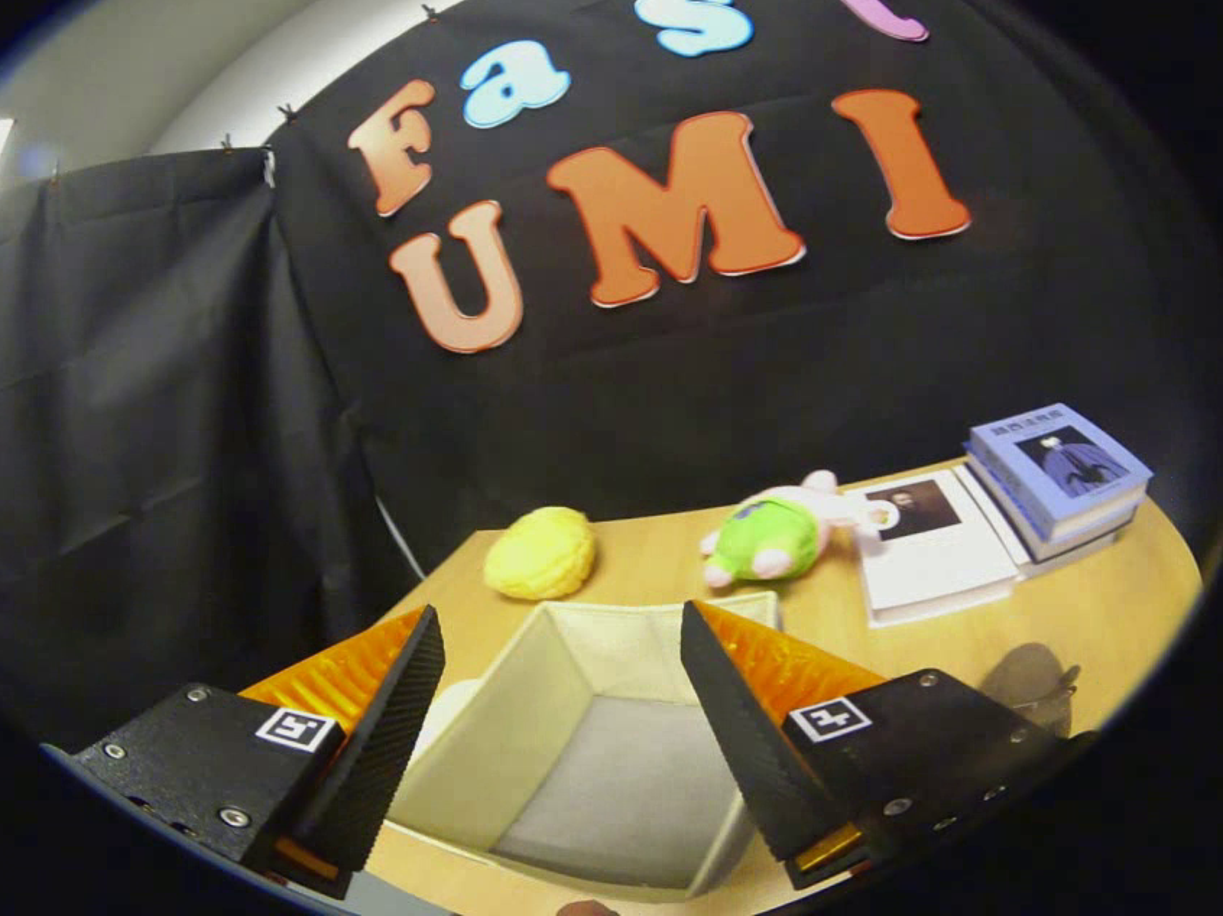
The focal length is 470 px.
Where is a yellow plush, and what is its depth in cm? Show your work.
Pixel: (541, 552)
Endpoints: (486, 554), (599, 554)
Apparent size = 599 - 486 = 113 px
Real size ≈ 15.3 cm
Distance = focal length × real size / apparent size = 470 × 15.3 / 113 = 63.6 cm
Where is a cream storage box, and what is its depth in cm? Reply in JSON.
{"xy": [489, 759], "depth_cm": 24.7}
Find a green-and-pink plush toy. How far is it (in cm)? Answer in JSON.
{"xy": [778, 538], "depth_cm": 41.6}
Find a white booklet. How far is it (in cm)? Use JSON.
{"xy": [931, 546], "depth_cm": 36.0}
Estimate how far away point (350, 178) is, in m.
0.880
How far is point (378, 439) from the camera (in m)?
1.063
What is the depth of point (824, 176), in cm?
54.3
